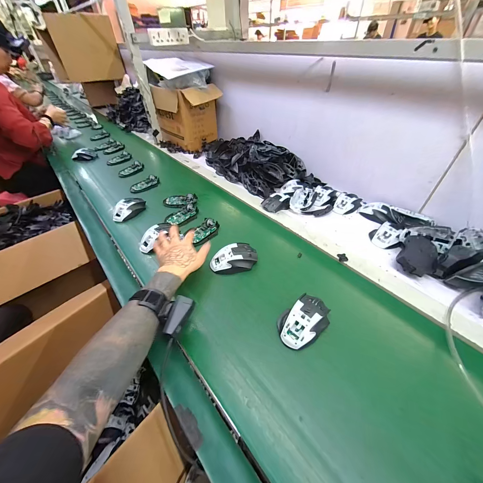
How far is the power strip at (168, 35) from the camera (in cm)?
93.4
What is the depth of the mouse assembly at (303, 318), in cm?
43.2
